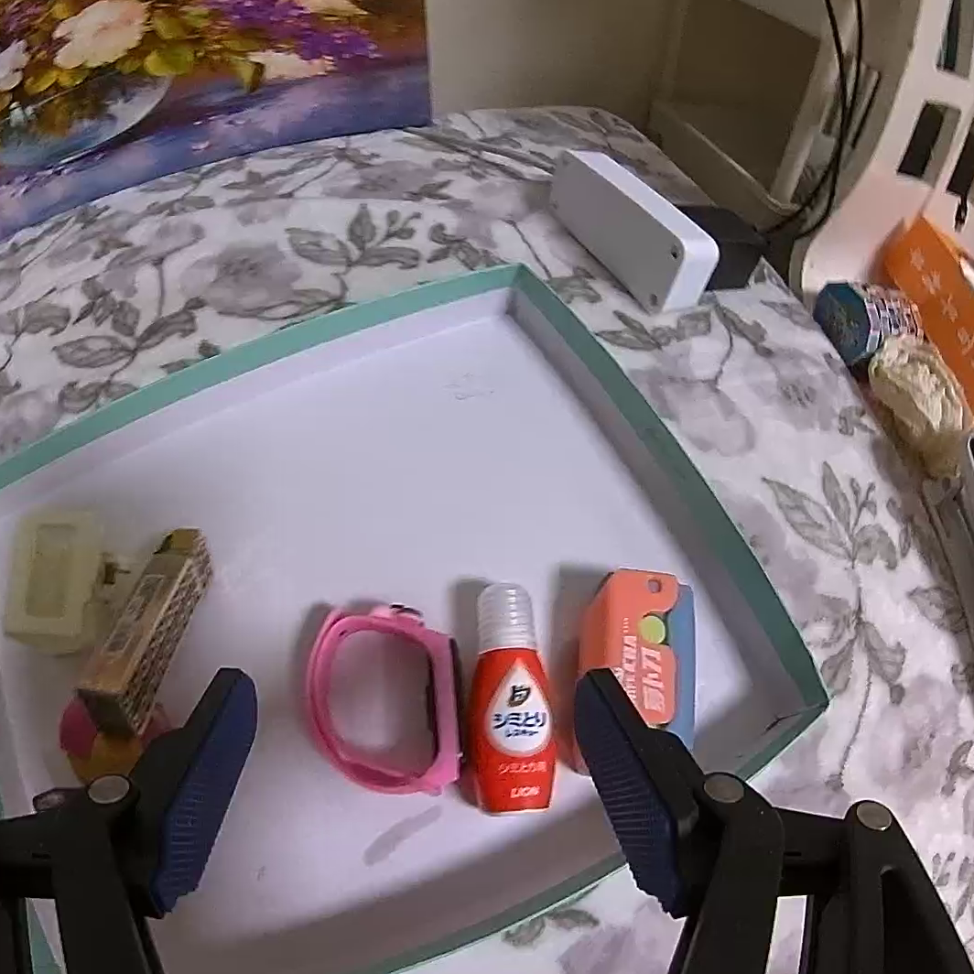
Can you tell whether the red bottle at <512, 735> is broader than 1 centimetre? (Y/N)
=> Y.
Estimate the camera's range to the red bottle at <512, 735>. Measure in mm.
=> Approximately 159 millimetres.
